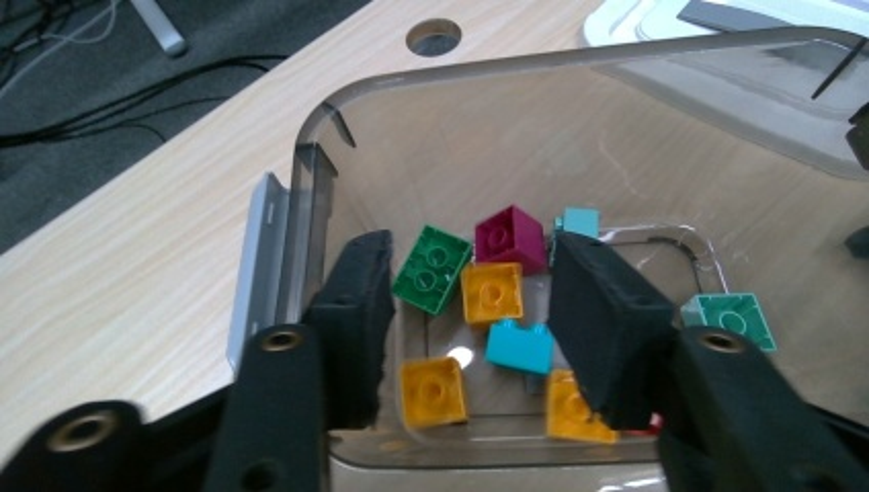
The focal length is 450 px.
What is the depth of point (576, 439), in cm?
21.8
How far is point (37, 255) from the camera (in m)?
0.338
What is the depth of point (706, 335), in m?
0.070
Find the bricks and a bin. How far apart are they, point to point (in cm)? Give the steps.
Bricks: at (492, 294), depth ≈ 25.4 cm
Bin: at (634, 132), depth ≈ 22.1 cm
Gap in the image plane ≈ 10.7 cm
Depth gap = 25.4 - 22.1 = 3.3 cm
Total distance = √(gap in the image plane² + depth gap²) = √(10.7² + 3.3²) = 11.2 cm
